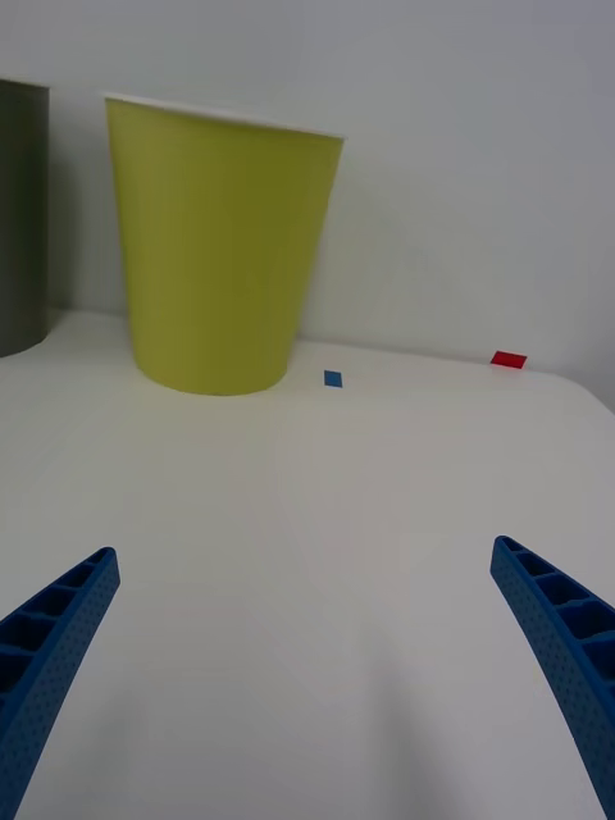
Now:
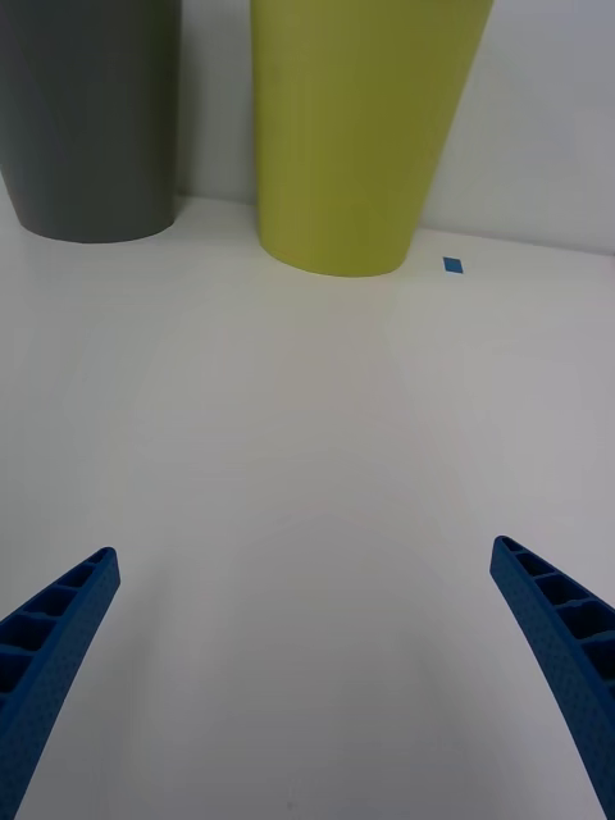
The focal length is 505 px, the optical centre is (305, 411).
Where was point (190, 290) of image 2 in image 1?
[47, 416]
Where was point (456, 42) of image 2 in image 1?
[307, 186]
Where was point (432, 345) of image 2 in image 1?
[302, 469]
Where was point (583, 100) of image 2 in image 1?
[442, 230]
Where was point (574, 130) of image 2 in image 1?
[438, 254]
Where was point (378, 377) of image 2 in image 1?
[239, 510]
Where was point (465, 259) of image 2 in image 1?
[346, 372]
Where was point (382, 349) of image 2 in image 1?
[248, 476]
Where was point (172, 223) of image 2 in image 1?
[45, 337]
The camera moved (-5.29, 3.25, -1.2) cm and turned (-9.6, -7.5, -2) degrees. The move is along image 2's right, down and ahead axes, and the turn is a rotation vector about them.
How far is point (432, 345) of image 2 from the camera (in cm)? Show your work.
Match in image 1: (302, 469)
Lens distortion: small
Corrected for the turn = (302, 469) rotated by (9.6, 7.5, 2) degrees = (368, 385)
Parallax in x = 368 − 432 = -64 px
Pixels from centre = 368 − 305 = 63 px
Depth = (focal length × move right − pixels from centre × move ahead) ÷ parallax = (505 × (-5.29) − 63 × (-1.2)) ÷ (-64) = (-2671.45 − (-75.6)) ÷ (-64) = -2595.85 ÷ (-64) = 40.6 cm
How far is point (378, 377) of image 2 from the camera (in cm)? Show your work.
Match in image 1: (239, 510)
Lens distortion: small
Corrected for the turn = (239, 510) rotated by (9.6, 7.5, 2) degrees = (304, 422)
Parallax in x = 304 − 378 = -74 px
Pixels from centre = 304 − 305 = -1 px
Depth = (focal length × move right − pixels from centre × move ahead) ÷ parallax = (505 × (-5.29) − (-1) × (-1.2)) ÷ (-74) = (-2671.45 − 1.2) ÷ (-74) = -2672.65 ÷ (-74) = 36.1 cm
